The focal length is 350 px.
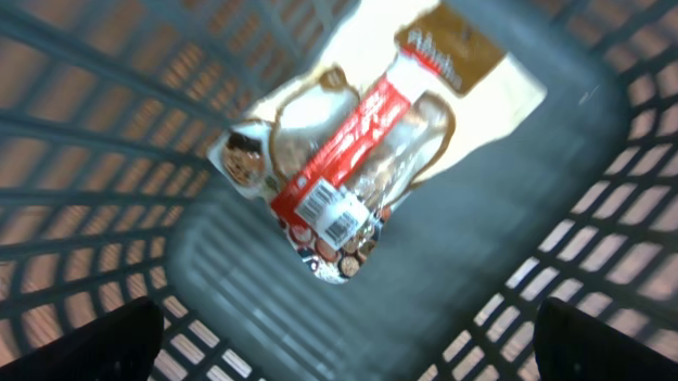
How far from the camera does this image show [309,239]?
0.263 meters

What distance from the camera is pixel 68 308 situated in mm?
210

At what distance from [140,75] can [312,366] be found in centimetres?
25.1

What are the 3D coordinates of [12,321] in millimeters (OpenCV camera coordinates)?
(-170, 68, 183)

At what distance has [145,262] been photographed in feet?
0.895

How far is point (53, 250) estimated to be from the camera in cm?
19.6

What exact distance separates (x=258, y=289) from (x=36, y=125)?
200 mm

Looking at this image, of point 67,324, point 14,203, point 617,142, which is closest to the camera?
point 14,203

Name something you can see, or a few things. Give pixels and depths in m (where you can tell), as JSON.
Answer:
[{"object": "white barcode label", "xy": [334, 214], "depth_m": 0.257}, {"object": "cream packet", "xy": [470, 77], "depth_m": 0.265}, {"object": "red-and-clear packet", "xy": [357, 160]}]

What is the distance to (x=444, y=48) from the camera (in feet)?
0.862

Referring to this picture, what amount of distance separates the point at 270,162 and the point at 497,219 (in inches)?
7.19

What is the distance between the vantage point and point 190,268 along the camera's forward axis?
0.303m

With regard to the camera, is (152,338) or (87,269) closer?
(152,338)

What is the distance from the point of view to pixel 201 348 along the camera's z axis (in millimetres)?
265

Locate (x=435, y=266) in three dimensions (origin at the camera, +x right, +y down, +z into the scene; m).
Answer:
(0.078, 0.061, 0.283)

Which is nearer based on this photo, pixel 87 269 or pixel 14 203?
pixel 14 203

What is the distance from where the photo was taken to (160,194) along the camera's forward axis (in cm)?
24.7

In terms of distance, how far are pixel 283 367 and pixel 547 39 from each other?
0.338 m
